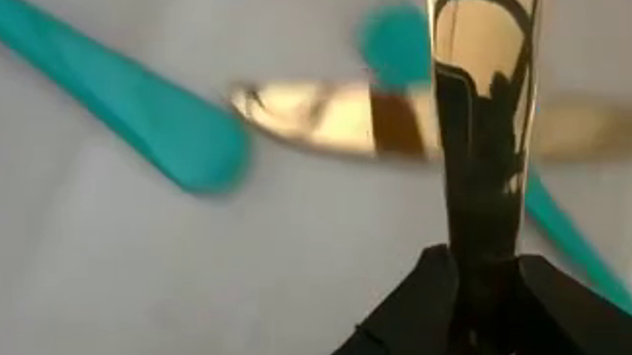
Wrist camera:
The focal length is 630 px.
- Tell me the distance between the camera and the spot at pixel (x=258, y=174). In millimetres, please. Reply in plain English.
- Roughly 167 millimetres.
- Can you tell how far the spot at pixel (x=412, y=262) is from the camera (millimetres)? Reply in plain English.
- That's 161 millimetres.
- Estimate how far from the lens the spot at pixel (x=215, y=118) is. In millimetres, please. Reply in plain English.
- I'd say 167 millimetres.
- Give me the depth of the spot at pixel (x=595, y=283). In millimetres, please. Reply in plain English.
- Somewhere near 156 millimetres.
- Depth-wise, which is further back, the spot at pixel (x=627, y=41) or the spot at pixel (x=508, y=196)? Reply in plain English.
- That would be the spot at pixel (x=627, y=41).
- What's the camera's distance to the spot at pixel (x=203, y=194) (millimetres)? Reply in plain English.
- Somewhere near 166 millimetres.
